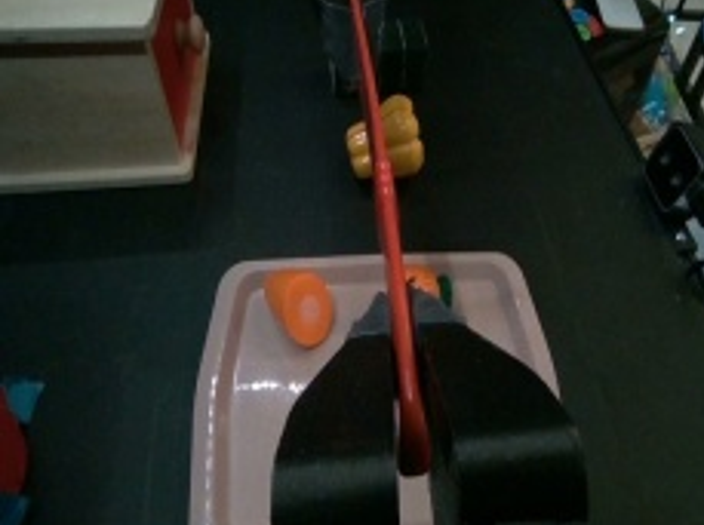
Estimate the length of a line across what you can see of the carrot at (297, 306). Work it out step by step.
Physical span ≈ 3.8 cm
Endpoints: (276, 317), (328, 291)
Apparent span = √((328 - 276)² + (317 - 291)²) = 58 px
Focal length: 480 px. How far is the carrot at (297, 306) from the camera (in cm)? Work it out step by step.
Distance = focal length × physical span / apparent span = 480 × 3.8 / 58 = 31.4 cm
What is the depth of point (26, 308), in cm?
33.1
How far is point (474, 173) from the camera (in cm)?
42.7
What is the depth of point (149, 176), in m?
0.390
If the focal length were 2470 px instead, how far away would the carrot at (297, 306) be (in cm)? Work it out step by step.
Distance = focal length × physical span / apparent span = 2470 × 3.8 / 58 = 161.8 cm
